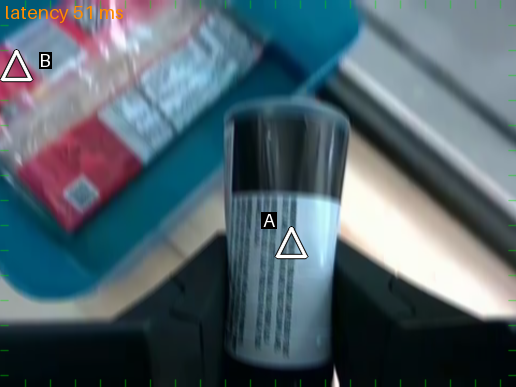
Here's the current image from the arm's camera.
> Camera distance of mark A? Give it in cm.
7.7 cm
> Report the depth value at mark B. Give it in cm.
17.1 cm
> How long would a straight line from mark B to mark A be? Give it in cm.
17.7 cm
